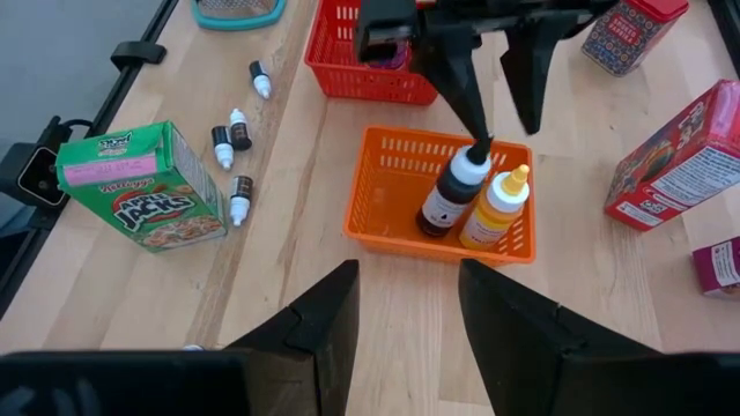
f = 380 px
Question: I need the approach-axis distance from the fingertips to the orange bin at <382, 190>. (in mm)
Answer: ~263 mm.

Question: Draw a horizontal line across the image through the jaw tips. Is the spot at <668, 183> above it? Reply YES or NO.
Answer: YES.

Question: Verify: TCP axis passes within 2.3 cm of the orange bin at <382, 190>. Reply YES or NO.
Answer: NO.

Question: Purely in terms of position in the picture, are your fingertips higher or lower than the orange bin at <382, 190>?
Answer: Lower.

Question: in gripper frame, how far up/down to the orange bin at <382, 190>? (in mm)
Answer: Down: 57 mm.

